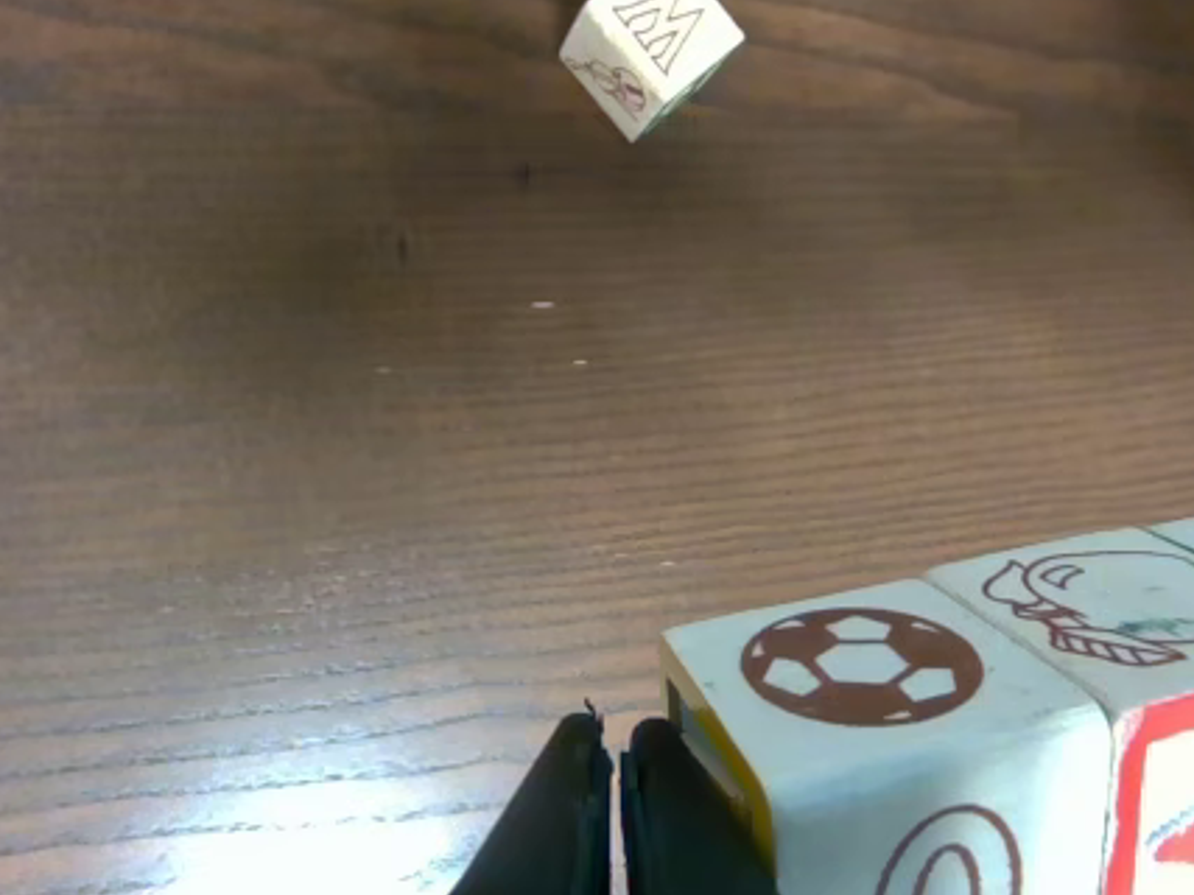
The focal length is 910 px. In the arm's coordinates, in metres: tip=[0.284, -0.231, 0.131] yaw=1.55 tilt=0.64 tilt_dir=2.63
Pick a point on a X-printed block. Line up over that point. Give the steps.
X-printed block: pixel (655, 34)
Spot straight below the gripper: (429, 629)
Gap right in the picture ≈ 0.044 m
Gap up in the picture ≈ 0.143 m
Picture right, in the arm's axes = (cos(yaw), sin(yaw)) = (cos(1.55), sin(1.55)) = (0.021, 1.000)
Picture up, in the arm's axes = (-sin(yaw), cos(yaw)) = (-1.000, 0.021)
Move = gap right × picture right + gap up × picture up = 0.044 × (0.021, 1.000) + 0.143 × (-1.000, 0.021) = (-0.142, 0.047) m
Goal = tip + move = (0.284, -0.231) + (-0.142, 0.047) = (0.142, -0.184) m
Length of the move = √((-0.142)² + 0.047²) = 0.150 m
Lined up to begin with (within 0.02 m)? 0.150 ≥ 0.02, so no
